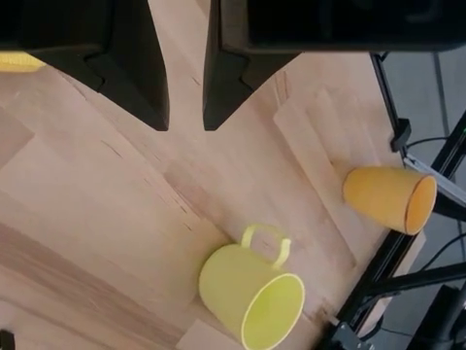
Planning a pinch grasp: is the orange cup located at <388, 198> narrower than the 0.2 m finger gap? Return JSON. {"result": true}
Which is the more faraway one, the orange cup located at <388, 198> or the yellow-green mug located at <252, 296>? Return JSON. {"result": "orange cup"}
